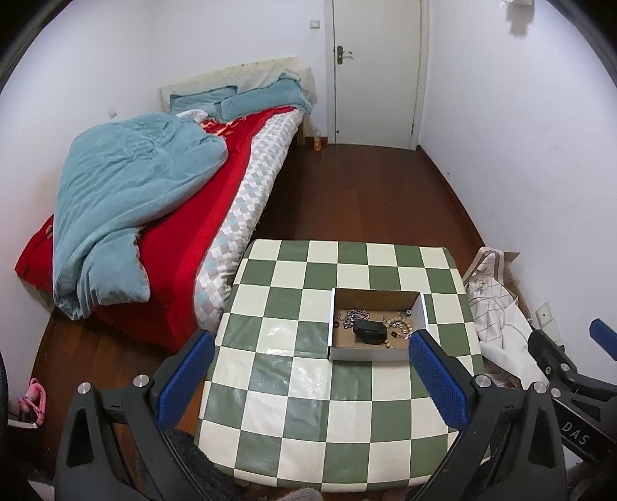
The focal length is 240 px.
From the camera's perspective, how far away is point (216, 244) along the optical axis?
1.990ft

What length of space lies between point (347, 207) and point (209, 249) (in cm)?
106.3

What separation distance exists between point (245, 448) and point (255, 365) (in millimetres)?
168

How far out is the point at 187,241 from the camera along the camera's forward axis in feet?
1.895

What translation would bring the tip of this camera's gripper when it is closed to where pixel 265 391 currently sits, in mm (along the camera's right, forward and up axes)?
(-81, 250, -204)

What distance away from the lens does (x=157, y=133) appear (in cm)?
92.2

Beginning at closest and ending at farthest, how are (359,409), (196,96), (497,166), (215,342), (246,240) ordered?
(359,409), (215,342), (246,240), (497,166), (196,96)

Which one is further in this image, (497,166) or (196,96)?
(196,96)

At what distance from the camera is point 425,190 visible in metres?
1.620

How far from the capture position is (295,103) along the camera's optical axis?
1.597m

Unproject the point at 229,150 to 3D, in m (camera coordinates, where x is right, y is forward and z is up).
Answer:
(-0.380, 0.985, 0.522)

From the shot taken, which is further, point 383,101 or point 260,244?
point 383,101

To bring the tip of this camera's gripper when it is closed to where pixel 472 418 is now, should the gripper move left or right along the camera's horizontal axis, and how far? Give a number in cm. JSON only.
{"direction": "right", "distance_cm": 5.1}

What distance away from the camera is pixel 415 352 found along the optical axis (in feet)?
0.341

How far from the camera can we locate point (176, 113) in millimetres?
1717

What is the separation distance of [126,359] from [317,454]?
3.356 feet

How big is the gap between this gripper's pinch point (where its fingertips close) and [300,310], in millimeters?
374

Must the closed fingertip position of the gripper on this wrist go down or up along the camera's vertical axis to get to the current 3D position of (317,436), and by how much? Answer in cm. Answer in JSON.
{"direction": "down", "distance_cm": 26.5}

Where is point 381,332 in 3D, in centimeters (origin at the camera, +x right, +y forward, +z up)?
(13.2, 40.7, -13.0)

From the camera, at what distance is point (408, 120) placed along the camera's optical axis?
6.236 feet

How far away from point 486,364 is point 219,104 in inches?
99.16

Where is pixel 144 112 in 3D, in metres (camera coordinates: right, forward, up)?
(-1.663, 1.586, 1.493)

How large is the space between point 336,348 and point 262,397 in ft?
0.547

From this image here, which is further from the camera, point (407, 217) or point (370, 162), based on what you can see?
point (370, 162)

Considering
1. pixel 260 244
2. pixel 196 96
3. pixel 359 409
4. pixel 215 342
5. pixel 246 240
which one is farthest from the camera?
pixel 196 96

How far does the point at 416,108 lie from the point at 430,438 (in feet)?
8.110

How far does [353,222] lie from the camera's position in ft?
4.480
